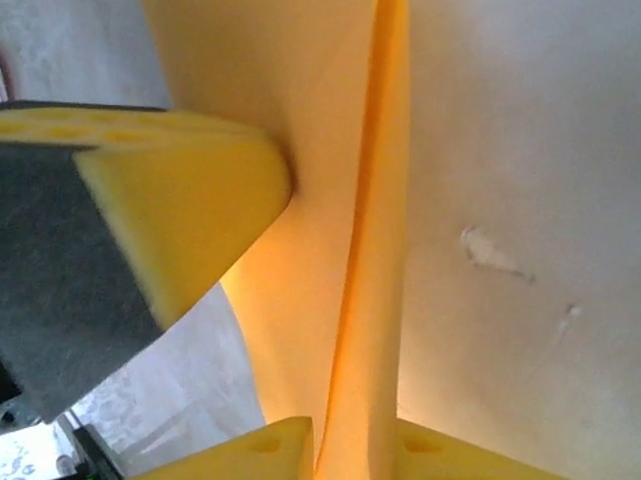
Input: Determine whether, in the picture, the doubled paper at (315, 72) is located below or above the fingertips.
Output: above
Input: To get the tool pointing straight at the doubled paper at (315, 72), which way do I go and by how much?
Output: left: 0.5 cm and up: 5.7 cm
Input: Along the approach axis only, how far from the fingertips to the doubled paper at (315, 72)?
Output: about 3.7 cm
